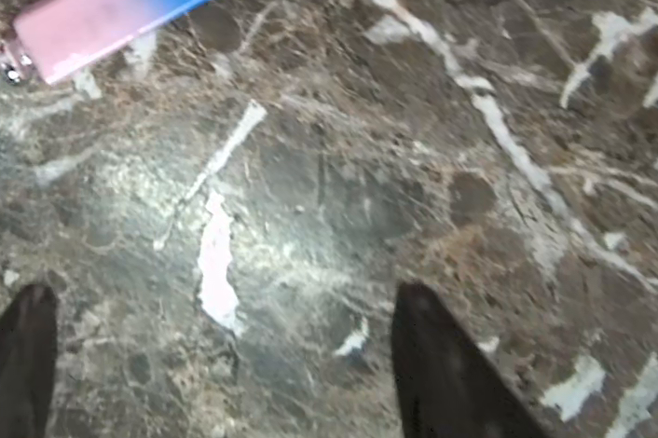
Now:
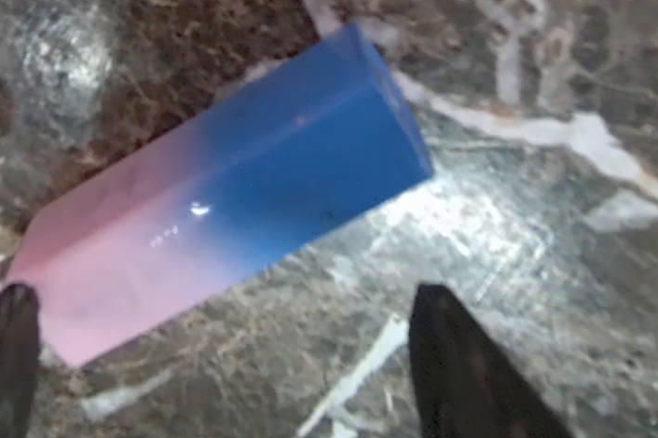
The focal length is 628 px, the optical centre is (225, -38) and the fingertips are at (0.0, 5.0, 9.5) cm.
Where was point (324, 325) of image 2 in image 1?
[207, 107]
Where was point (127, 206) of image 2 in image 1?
out of view
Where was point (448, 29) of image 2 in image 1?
out of view
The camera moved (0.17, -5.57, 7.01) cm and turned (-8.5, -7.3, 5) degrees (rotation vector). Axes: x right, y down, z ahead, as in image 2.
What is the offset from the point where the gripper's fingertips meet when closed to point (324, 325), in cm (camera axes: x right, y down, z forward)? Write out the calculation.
Match in image 1: (207, 107)
Lens distortion: small
Without the rotation = (207, 107) rotated by (8.5, 7.3, -5) degrees = (295, 9)
Parallax in y = 9 - 325 = -316 px
Pixels from centre = 9 - (-38) = 47 px
Depth = (focal length * move down - pixels from centre * move ahead) / parallax = (628 * (-5.57) - 47 * 7.01) / (-316) = (-3497.96 - 329.47) / (-316) = -3827.43 / (-316) = 12.1 cm
Right of the camera: about 1.9 cm
Down from the camera: about 6.6 cm
Offset = (right, down, depth) - fingertips = (1.9, 6.6, 12.1) - (0.0, 5.0, 9.5) = (1.9, 1.6, 2.6) cm
Is that point where the fingertips would close? no
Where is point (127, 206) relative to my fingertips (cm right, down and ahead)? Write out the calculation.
Match in image 1: out of view, so can't triangulate
Depth by eye: about 9.9 cm
Right of the camera: about -1.5 cm
Down from the camera: about 3.6 cm
Offset = (right, down, depth) - fingertips = (-1.5, 3.6, 9.9) - (0.0, 5.0, 9.5) = (-1.5, -1.4, 0.4) cm
Is that point where the fingertips would close? maybe
